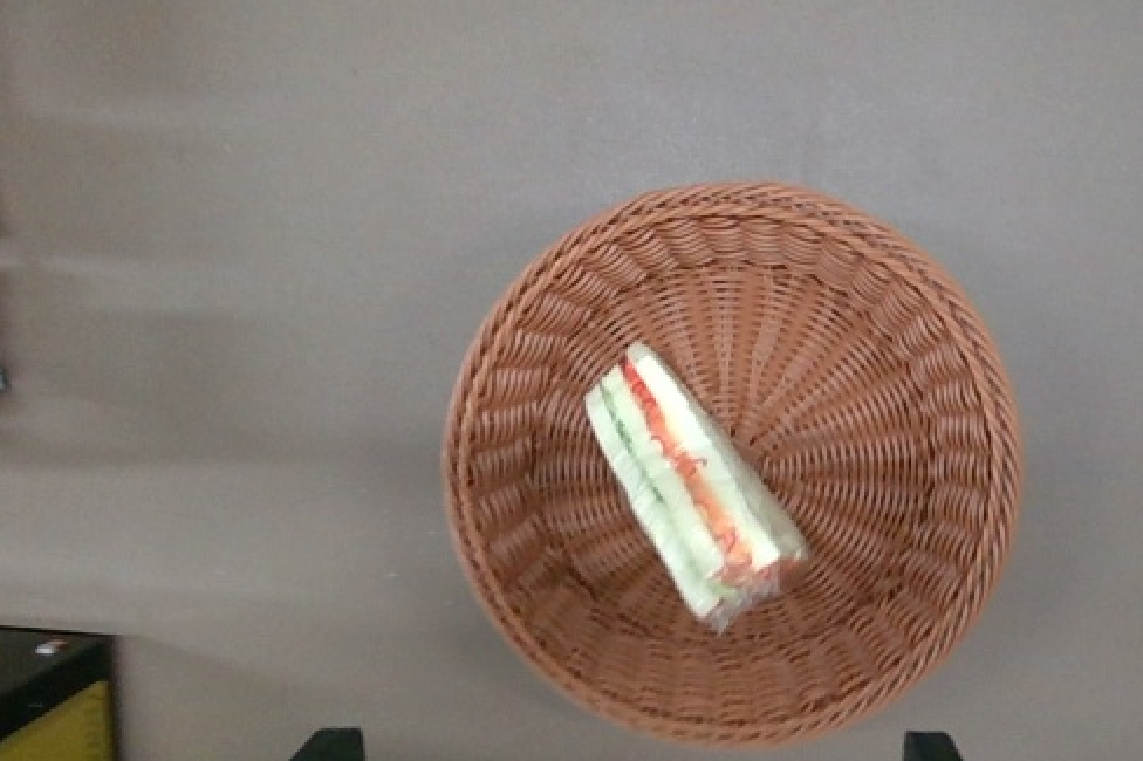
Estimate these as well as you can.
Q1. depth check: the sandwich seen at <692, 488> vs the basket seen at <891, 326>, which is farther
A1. The basket sits farther back.

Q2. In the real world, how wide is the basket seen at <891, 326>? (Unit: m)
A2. That'd be about 0.292 meters.

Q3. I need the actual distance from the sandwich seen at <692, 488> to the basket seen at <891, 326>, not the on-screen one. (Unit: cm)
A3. ~14.8 centimeters

